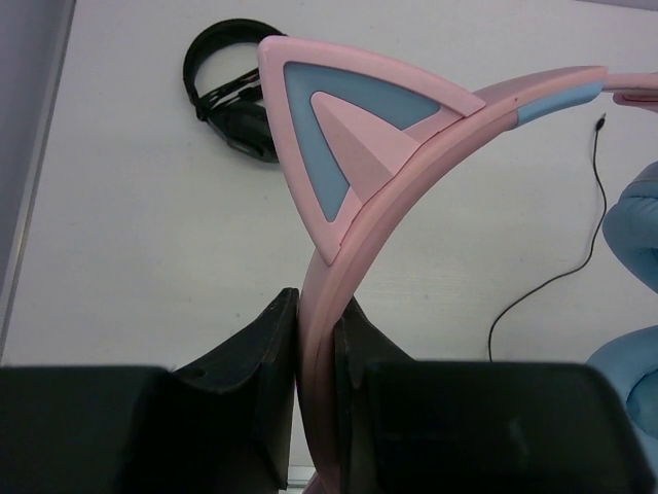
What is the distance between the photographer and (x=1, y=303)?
471mm

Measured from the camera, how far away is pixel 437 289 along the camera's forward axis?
52.5cm

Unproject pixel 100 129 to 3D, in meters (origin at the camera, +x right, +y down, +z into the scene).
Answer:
(-0.301, -0.160, 0.517)

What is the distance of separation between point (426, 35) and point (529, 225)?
1.048 feet

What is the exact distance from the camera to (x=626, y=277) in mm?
556

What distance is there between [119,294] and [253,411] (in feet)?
1.595

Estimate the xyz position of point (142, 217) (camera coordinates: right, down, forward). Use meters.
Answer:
(-0.238, -0.043, 0.502)

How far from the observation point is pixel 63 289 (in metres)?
0.477

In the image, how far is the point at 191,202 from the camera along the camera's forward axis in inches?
20.16

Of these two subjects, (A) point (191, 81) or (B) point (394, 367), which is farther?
(A) point (191, 81)

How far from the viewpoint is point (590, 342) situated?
1.747 ft

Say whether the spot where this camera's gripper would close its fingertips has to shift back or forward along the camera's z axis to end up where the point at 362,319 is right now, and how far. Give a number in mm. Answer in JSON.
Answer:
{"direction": "back", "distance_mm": 40}

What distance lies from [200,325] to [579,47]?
69.4 centimetres

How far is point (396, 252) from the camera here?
1.732 feet

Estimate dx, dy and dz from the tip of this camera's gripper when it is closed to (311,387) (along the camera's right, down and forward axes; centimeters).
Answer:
(0.0, 1.9, -4.4)

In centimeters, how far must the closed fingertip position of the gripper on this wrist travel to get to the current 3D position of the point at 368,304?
36.9

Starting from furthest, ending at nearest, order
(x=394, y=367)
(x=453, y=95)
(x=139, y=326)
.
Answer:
1. (x=139, y=326)
2. (x=453, y=95)
3. (x=394, y=367)

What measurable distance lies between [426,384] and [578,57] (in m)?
0.761

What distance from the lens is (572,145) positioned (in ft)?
1.922

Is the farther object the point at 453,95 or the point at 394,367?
the point at 453,95

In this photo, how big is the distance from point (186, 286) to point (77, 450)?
0.490 meters

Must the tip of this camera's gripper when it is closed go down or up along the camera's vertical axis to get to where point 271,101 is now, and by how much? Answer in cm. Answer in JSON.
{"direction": "up", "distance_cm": 4.9}

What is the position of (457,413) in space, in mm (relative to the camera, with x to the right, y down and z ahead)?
(10, 13, 31)

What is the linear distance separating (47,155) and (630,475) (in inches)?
24.61

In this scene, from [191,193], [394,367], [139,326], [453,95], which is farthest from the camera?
[191,193]

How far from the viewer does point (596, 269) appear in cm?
55.3

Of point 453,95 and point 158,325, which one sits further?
point 158,325
